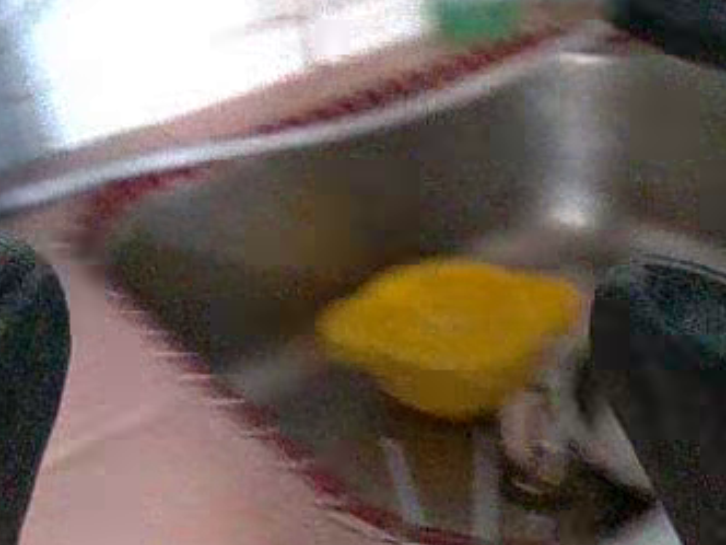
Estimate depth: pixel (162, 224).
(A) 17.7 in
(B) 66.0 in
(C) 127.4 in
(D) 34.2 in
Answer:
A
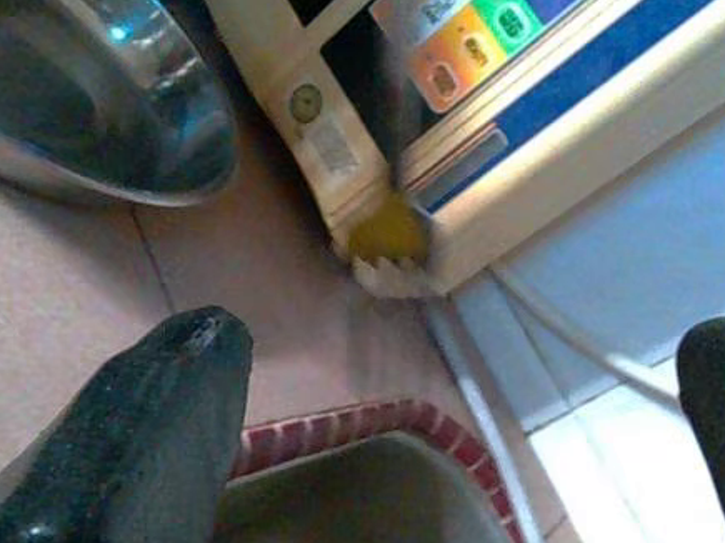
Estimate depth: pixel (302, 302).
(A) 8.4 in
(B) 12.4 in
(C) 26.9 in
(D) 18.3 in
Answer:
B
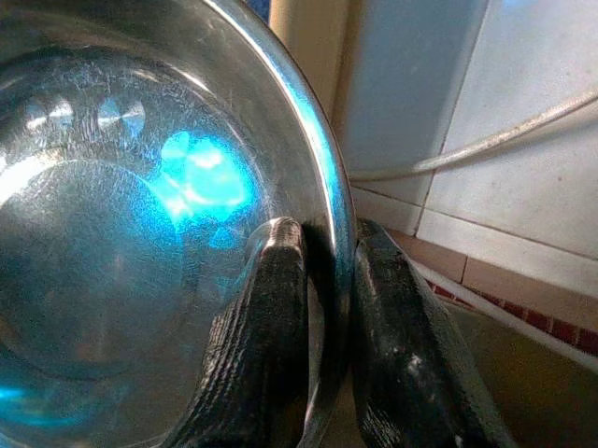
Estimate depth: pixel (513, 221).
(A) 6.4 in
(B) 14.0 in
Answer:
B
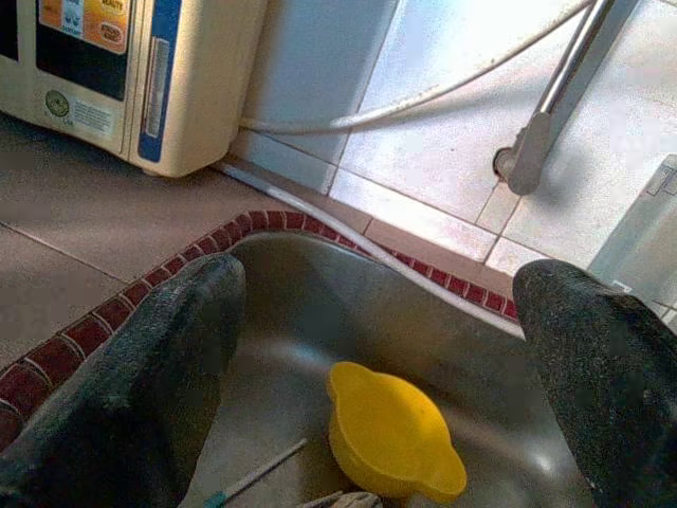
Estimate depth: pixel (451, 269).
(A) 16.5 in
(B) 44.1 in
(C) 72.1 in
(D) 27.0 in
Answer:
A
